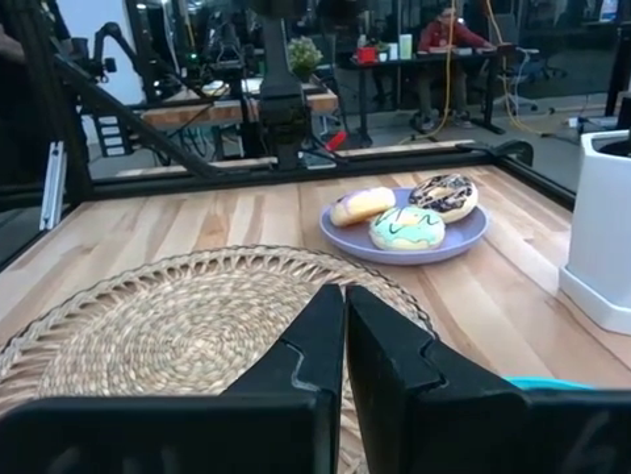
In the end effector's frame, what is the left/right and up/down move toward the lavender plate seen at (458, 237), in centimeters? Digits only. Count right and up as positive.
15.6, -11.5
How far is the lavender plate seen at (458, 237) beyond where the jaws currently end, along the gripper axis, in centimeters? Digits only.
36.2
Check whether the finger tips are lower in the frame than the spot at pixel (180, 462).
no
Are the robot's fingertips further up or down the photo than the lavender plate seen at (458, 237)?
down
